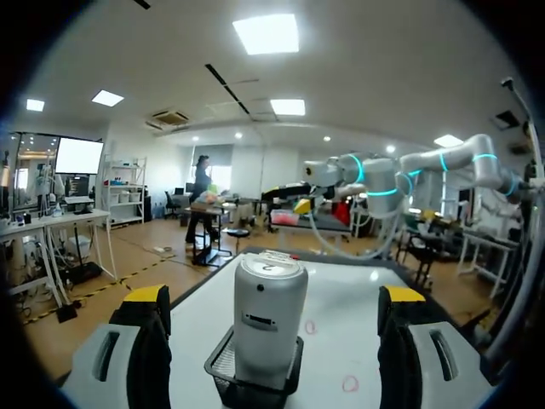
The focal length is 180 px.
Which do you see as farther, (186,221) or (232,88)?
(186,221)

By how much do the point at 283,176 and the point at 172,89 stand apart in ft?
11.424

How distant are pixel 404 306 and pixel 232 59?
253.2 cm

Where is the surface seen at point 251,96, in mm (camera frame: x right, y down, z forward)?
(-431, -1961, 2639)

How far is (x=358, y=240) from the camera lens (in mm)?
4074

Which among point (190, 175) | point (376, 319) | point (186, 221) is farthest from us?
point (190, 175)

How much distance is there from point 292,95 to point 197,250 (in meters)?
2.838

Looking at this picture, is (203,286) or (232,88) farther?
(232,88)

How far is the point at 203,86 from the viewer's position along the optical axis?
2188mm

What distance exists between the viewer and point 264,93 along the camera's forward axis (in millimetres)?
2516

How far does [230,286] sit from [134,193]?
15.660 ft

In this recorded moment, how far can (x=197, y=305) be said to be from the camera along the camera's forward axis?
314 mm

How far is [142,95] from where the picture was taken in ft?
6.654

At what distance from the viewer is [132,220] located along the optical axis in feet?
11.291

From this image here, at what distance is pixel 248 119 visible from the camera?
12.144 feet

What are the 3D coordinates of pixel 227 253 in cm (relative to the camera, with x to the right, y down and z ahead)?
(-76.5, 67.0, 270.2)

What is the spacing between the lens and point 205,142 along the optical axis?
492.0 cm
